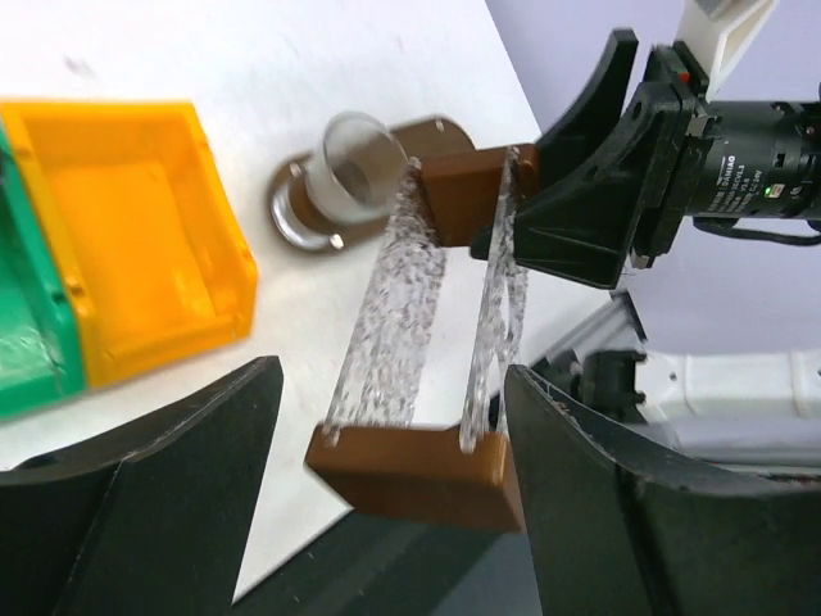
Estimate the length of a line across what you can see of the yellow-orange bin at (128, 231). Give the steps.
Real size ≈ 18.0 cm
Opposite edges: (98, 102), (183, 357)
Size in pixels = √((183 − 98)² + (357 − 102)²) = 269 px
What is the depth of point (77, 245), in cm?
37.0
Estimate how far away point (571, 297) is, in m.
0.757
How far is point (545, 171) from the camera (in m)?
0.289
